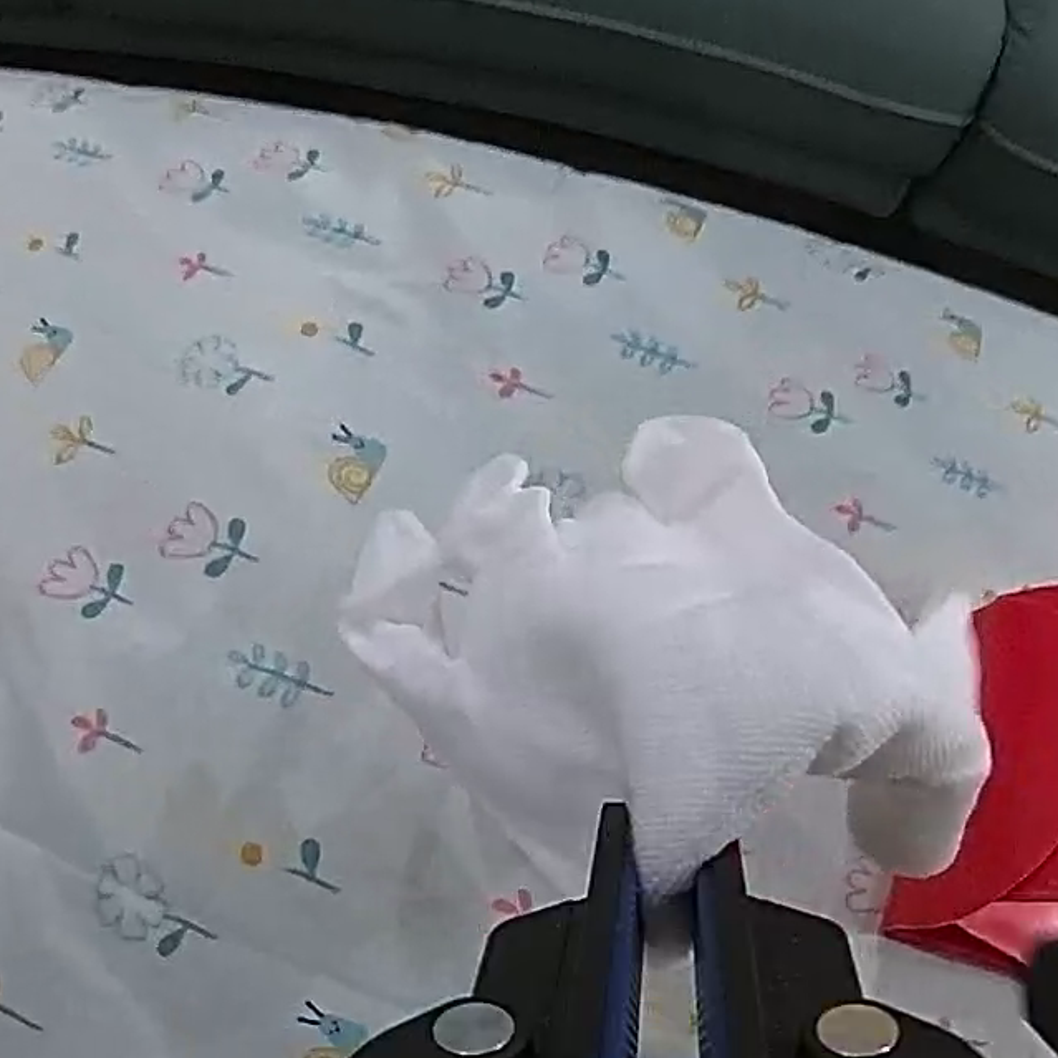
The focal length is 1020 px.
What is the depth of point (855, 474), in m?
0.276
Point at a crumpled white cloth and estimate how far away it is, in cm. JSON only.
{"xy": [679, 649], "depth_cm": 12.0}
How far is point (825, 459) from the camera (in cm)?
27.6
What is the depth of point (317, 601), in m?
0.218
